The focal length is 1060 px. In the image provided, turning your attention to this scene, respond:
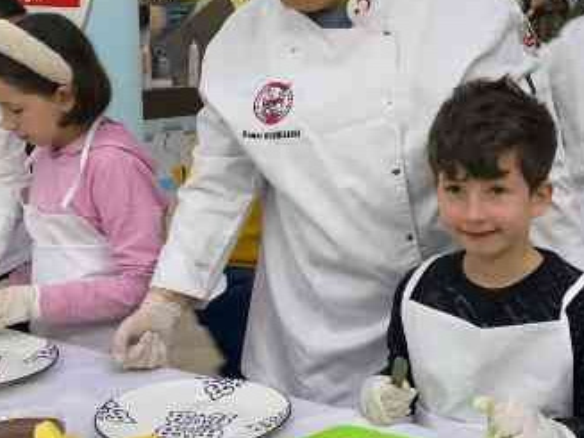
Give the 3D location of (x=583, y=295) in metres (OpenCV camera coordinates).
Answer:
(0.37, 0.10, 1.39)

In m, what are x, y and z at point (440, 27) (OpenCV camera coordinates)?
(0.22, -0.29, 1.60)

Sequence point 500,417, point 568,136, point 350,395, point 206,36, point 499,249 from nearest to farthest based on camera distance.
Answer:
point 500,417, point 499,249, point 350,395, point 568,136, point 206,36

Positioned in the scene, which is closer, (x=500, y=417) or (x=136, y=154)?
(x=500, y=417)

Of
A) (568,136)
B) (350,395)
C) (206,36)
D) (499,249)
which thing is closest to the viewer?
(499,249)

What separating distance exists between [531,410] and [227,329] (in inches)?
63.7

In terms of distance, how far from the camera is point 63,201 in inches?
70.5

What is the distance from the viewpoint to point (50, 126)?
177 cm

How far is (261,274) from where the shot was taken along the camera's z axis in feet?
5.97

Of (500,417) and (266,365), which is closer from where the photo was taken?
(500,417)

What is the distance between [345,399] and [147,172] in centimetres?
51

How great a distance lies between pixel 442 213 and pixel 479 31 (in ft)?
1.03

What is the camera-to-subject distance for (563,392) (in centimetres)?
137

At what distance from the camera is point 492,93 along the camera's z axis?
4.71 feet

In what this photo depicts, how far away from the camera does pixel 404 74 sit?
1.59 metres

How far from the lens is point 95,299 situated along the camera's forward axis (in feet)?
5.66

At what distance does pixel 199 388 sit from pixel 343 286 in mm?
342

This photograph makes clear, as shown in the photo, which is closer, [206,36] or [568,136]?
[568,136]

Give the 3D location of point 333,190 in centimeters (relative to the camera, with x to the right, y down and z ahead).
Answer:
(6, -4, 161)

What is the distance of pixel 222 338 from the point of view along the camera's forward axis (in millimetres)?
2717

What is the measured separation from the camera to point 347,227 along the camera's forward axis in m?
1.62

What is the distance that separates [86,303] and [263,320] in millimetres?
305

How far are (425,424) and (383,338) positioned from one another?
0.94 ft
